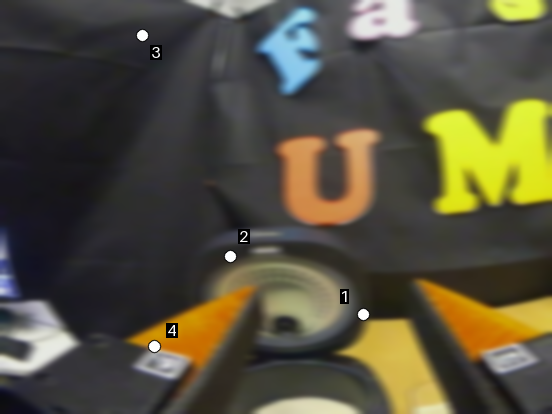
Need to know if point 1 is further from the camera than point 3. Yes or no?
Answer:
No
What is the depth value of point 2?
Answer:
30.8 cm
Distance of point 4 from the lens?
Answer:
9.6 cm
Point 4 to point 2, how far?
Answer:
21.2 cm
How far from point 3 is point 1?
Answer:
109.6 cm
